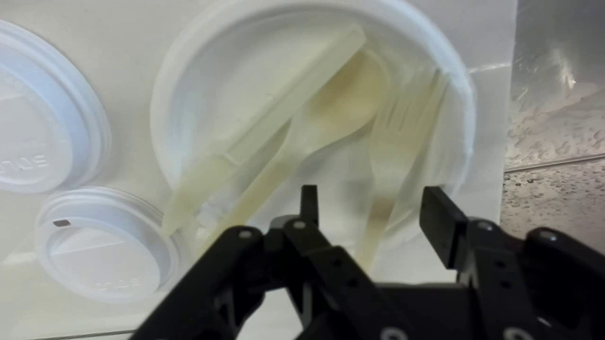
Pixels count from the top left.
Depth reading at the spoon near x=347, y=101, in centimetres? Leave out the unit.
16.0
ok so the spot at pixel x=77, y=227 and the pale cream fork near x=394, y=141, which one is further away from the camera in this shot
spot at pixel x=77, y=227
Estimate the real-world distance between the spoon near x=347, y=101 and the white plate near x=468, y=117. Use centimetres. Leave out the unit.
5.6
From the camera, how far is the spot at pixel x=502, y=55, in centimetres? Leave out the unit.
15.1
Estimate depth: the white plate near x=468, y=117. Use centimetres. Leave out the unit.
16.0
